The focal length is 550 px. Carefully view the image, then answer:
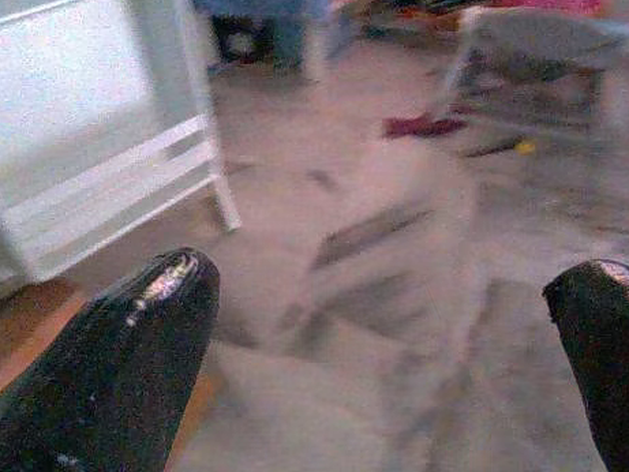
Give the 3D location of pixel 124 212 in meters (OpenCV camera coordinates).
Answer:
(-0.330, -0.041, 0.982)

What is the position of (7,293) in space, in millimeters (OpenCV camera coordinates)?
(-479, 91, 883)

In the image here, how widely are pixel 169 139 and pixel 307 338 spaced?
0.44 m

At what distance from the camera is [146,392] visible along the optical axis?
7.3cm

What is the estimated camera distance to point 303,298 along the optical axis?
1.14m

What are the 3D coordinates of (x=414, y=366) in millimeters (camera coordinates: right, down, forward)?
(182, 239, 1002)

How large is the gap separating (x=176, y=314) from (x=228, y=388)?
946mm

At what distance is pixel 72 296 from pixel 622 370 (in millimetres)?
943

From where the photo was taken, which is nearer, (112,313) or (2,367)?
(112,313)

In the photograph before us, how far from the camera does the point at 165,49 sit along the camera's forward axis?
38.38 inches

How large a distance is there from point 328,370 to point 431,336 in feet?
0.70

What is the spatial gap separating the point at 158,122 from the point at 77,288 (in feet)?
1.12

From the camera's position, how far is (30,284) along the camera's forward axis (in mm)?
904

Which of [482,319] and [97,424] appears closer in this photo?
[97,424]

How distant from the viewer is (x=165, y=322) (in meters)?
0.08

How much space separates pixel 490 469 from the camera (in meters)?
0.85

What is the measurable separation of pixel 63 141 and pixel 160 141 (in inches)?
6.01

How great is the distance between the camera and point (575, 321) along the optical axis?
91mm

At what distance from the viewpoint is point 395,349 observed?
3.381 feet

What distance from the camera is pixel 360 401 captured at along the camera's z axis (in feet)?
3.12
